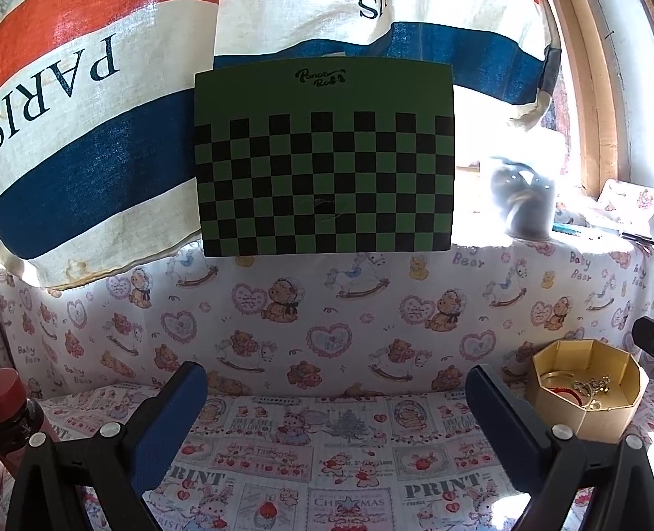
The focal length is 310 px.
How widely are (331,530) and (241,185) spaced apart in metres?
0.22

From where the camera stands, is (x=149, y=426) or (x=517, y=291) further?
(x=517, y=291)

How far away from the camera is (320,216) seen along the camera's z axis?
19.3 centimetres

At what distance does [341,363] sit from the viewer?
0.25m

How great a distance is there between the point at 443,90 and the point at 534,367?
0.24 m

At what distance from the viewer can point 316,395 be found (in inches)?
10.20

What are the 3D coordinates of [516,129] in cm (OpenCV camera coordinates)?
(15.5, -11.4, 19.9)

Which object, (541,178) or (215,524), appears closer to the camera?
(215,524)

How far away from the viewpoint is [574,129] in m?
0.34

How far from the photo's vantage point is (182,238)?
20.2 centimetres

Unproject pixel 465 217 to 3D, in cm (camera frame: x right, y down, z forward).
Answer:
(15.1, -5.3, 30.7)

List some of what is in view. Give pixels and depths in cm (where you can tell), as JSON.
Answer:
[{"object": "green checkered box", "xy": [325, 157], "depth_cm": 18.1}, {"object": "red-capped bottle", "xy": [7, 411]}]

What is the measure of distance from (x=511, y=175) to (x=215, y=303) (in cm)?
27.3

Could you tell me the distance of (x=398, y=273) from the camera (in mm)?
224

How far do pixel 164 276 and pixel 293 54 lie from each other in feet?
0.77

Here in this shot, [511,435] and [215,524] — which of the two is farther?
[215,524]

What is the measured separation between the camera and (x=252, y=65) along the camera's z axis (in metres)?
0.16

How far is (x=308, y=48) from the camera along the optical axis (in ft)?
0.77
